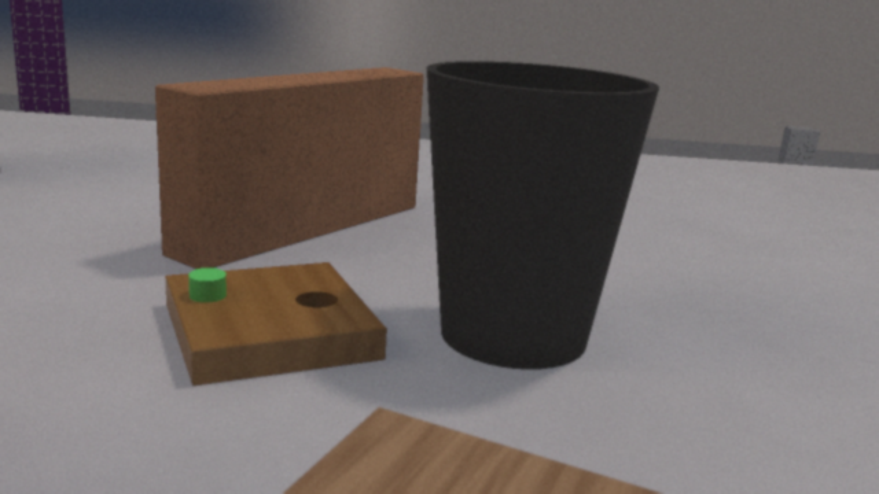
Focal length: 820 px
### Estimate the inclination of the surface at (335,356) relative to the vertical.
0°

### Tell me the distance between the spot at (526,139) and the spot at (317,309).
9.1 cm

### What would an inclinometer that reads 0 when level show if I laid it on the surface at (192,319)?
0°

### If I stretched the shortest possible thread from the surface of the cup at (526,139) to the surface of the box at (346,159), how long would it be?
8.7 cm

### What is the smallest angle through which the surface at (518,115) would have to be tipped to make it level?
83°

